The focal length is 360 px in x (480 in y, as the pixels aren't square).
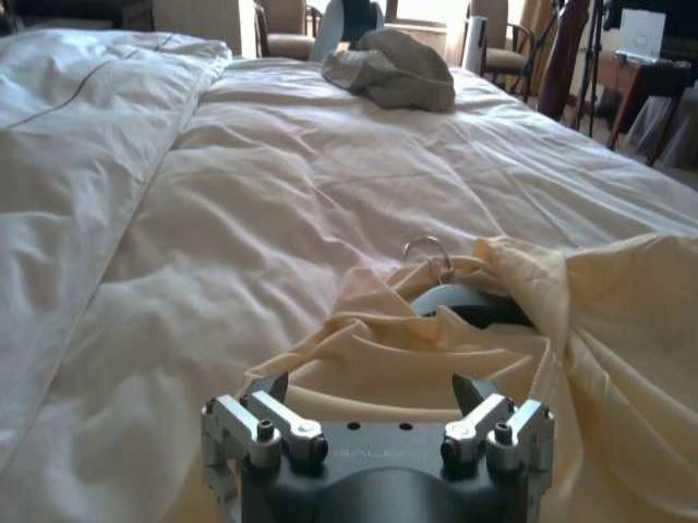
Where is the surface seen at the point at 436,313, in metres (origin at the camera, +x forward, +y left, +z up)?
(0.353, -0.084, -0.035)

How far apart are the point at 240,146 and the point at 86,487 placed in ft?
1.701

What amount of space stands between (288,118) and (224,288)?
52.1 cm

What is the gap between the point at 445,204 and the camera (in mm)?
595

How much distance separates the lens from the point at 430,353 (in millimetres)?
331

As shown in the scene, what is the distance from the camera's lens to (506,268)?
41.9 cm

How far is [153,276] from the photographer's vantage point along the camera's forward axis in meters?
0.409

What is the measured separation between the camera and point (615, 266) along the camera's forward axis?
15.79 inches

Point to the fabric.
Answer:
[414,361]

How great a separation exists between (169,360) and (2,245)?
193 mm

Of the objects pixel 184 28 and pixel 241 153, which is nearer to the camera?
pixel 241 153

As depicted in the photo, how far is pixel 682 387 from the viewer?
34.2 centimetres

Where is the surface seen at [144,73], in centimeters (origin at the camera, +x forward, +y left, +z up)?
(78.6, 46.4, 32.3)

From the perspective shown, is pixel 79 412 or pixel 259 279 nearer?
pixel 79 412

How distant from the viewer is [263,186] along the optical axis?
56.6 centimetres

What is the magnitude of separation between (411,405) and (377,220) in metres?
0.288

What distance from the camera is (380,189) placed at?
61.8cm

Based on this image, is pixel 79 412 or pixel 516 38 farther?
pixel 516 38
